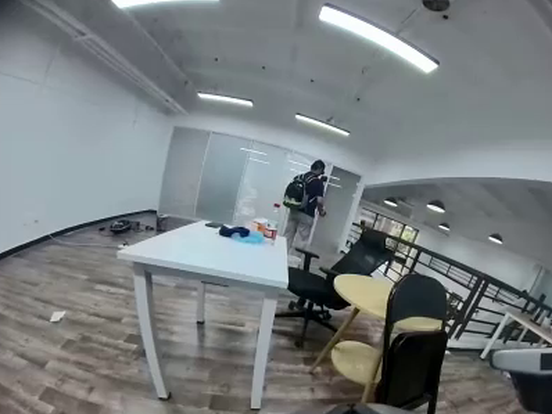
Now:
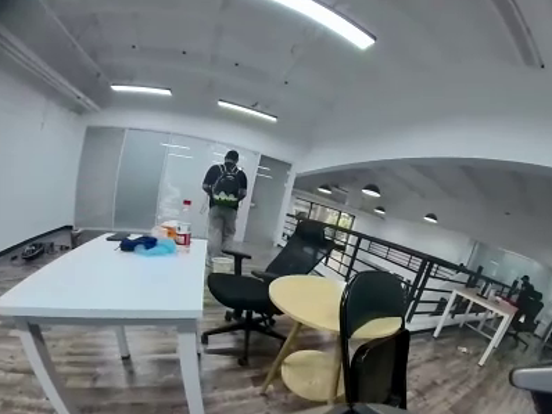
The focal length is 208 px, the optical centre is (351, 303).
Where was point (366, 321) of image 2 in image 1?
[409, 316]
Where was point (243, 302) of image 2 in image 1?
[309, 292]
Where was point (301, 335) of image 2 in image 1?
[351, 332]
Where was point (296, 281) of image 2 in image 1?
[356, 279]
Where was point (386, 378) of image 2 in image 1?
[420, 375]
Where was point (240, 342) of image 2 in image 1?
[299, 328]
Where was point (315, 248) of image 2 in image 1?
[376, 257]
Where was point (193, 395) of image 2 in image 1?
[261, 350]
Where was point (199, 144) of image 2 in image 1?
[276, 152]
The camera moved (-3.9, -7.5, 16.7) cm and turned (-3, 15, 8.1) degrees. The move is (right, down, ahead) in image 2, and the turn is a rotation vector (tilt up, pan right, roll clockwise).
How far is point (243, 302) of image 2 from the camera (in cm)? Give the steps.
Match in image 1: (309, 292)
Lens distortion: too large to triangulate
Depth by eye ≈ 118.5 cm
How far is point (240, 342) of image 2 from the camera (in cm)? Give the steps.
Match in image 1: (299, 328)
Lens distortion: too large to triangulate
Depth by eye ≈ 152.3 cm
